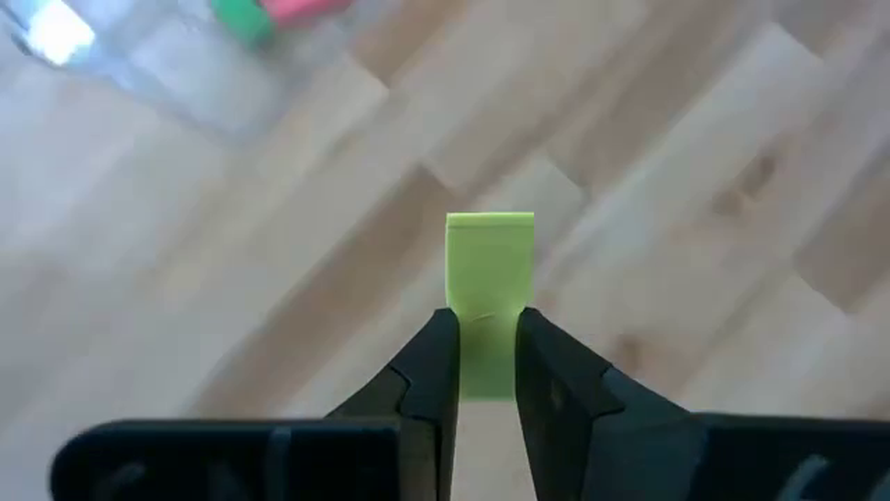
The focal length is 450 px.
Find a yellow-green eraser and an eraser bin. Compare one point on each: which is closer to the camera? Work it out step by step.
Yellow-green eraser: at (490, 265), depth ≈ 10.0 cm
Eraser bin: at (168, 70), depth ≈ 27.1 cm
Comparison: 10.0 < 27.1
Closer: yellow-green eraser
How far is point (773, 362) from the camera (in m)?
0.227
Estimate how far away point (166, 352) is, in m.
0.248
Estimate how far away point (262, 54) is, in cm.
26.8
